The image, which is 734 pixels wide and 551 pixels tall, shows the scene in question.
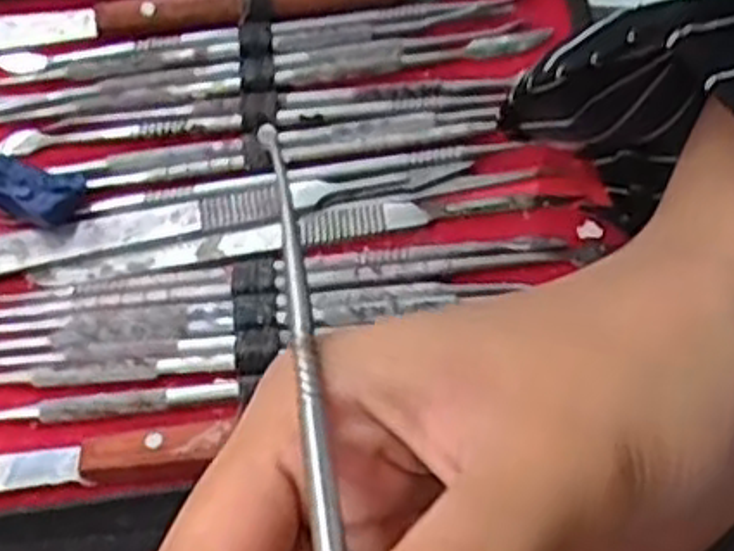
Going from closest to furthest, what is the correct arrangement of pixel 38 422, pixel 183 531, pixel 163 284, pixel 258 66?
pixel 183 531 → pixel 38 422 → pixel 163 284 → pixel 258 66

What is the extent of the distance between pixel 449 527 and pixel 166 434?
103 millimetres

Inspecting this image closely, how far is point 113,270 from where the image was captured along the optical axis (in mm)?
268

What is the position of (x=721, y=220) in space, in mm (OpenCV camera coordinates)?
(64, -10, 188)

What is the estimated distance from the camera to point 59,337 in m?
0.254

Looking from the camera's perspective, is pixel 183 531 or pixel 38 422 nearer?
pixel 183 531

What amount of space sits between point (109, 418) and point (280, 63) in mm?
114

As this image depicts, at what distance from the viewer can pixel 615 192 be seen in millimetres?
265

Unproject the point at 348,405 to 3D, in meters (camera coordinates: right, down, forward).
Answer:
(-0.003, 0.021, 0.173)

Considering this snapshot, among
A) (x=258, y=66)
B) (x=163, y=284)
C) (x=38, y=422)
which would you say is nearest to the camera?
(x=38, y=422)

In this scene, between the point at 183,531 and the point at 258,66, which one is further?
the point at 258,66

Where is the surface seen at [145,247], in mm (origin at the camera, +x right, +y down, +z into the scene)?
(-56, -7, 271)

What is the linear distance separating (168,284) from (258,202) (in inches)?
1.27

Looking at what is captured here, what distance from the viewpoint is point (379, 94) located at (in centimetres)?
29.1

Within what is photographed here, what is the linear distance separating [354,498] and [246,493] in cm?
1.8

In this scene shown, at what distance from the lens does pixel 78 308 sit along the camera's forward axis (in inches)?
10.19

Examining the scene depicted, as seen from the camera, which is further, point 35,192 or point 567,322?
point 35,192

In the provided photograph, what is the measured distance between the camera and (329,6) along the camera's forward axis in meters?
0.301

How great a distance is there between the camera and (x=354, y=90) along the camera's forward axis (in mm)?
292

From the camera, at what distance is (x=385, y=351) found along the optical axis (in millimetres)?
177

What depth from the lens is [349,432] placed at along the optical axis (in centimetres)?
17.3

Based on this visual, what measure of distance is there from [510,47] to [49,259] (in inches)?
5.45

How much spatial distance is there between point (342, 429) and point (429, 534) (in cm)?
3.9
